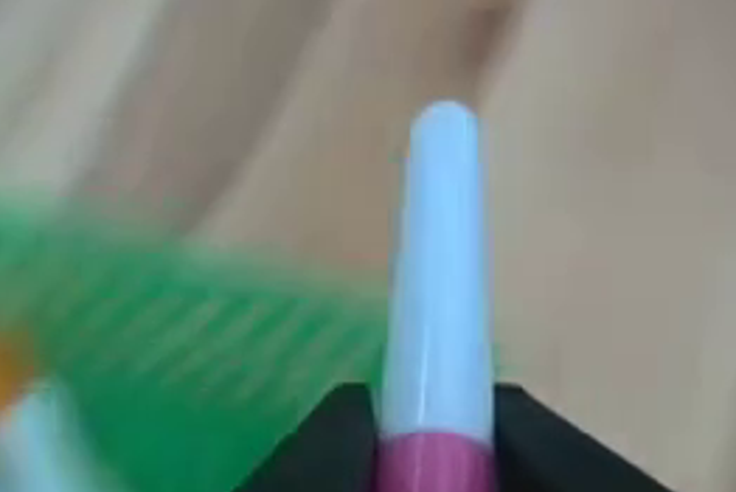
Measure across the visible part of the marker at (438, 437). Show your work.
Actual size ≈ 1.1 cm
Opposite edges: (384, 435), (491, 440)
Apparent size = √((491 − 384)² + (440 − 435)²) = 107 px
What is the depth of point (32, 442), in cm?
17.8
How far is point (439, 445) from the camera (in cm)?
8.8
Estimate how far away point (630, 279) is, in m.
0.226
